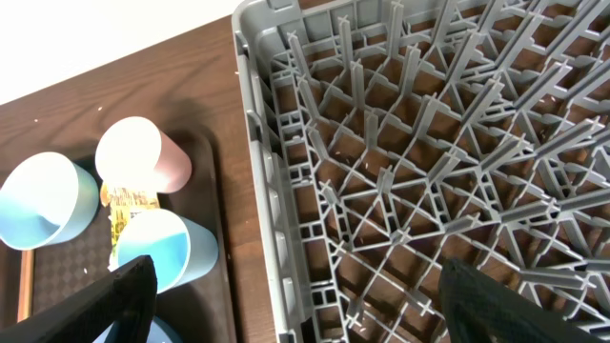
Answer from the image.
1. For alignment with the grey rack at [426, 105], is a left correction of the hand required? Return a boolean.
false
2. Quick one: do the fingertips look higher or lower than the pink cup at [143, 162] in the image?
lower
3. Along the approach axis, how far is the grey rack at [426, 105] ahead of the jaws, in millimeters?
201 mm
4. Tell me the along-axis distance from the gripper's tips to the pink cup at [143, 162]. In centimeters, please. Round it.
21 cm
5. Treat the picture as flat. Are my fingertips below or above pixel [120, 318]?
above
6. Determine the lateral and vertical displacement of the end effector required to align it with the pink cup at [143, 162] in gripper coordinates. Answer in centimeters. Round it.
16 cm left and 5 cm down
